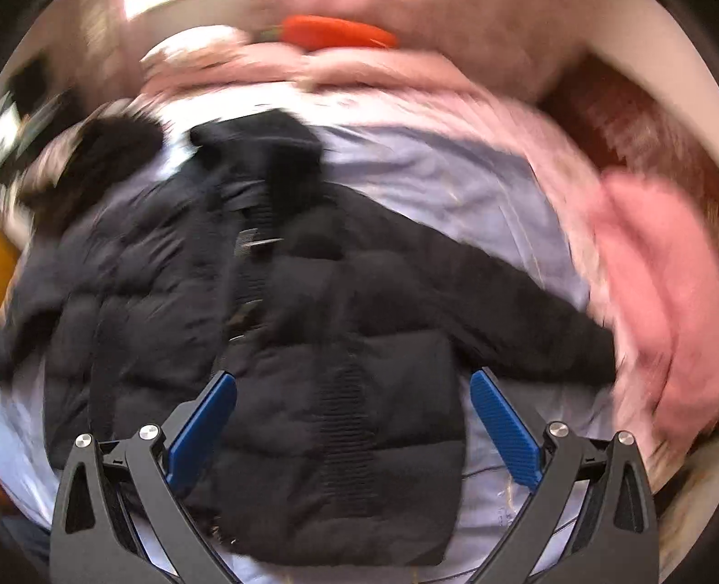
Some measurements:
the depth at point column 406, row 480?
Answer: 22.7 centimetres
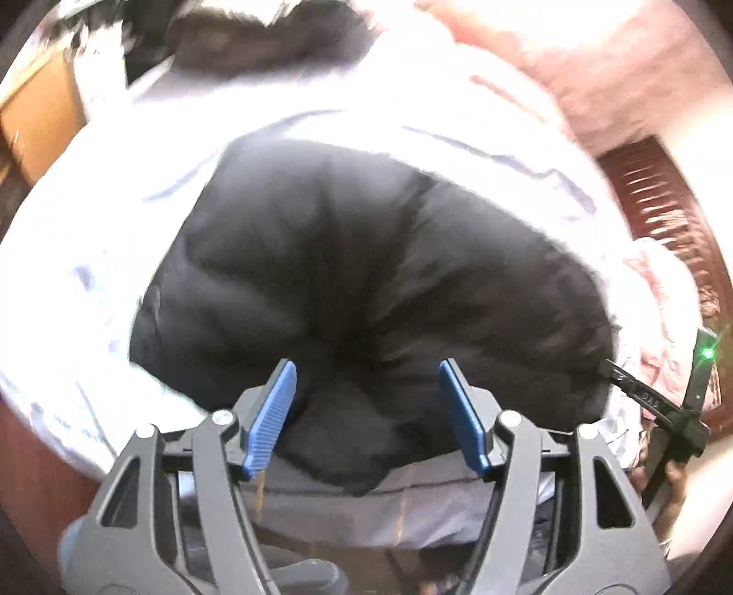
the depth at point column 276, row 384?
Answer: 9.2 centimetres
